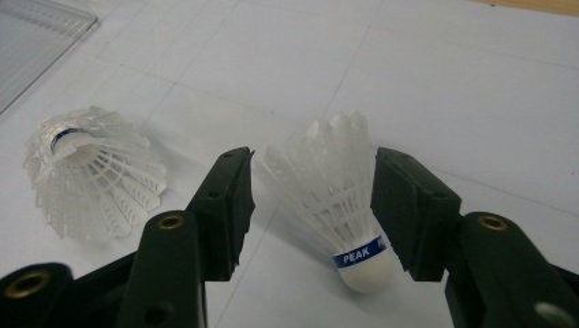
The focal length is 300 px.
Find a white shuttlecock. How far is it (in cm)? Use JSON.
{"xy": [97, 172], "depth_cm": 20.3}
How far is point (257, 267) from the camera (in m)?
0.161
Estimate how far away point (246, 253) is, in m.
0.165
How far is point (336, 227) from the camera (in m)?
0.135
